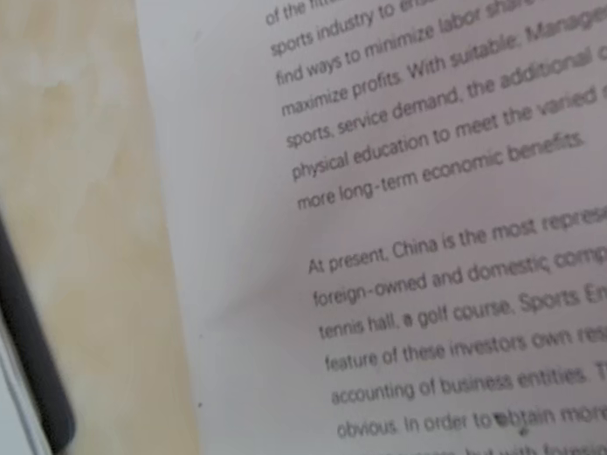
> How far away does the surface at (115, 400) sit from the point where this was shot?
16.0 cm
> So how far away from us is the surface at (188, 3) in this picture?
14.0 cm
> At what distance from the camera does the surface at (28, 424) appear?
17.2 cm
